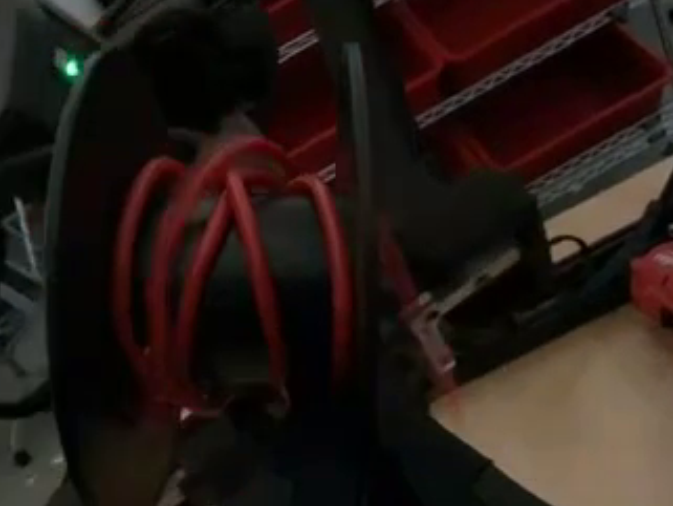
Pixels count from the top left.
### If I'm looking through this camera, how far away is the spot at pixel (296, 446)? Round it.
~8 cm

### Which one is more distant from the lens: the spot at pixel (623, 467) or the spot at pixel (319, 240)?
the spot at pixel (623, 467)

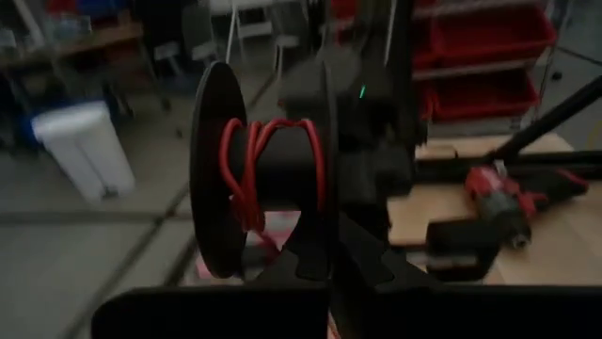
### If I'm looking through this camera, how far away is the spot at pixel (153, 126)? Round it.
~359 cm

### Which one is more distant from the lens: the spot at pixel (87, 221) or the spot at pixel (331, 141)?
the spot at pixel (87, 221)

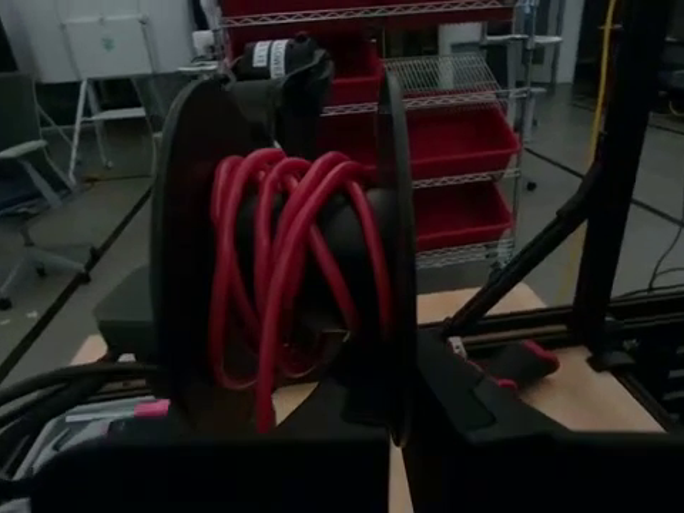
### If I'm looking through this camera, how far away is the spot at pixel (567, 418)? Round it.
~52 cm

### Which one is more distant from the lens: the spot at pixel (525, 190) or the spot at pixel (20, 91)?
the spot at pixel (525, 190)

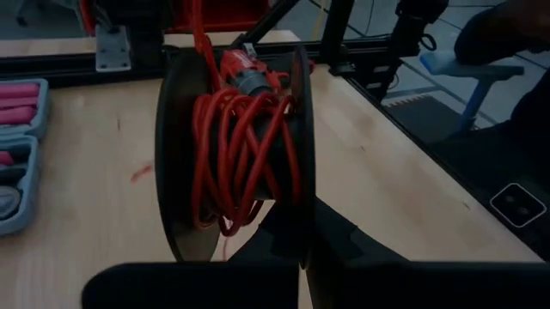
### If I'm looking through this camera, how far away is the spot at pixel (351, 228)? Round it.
~7 cm

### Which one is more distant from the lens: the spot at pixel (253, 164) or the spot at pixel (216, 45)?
the spot at pixel (216, 45)

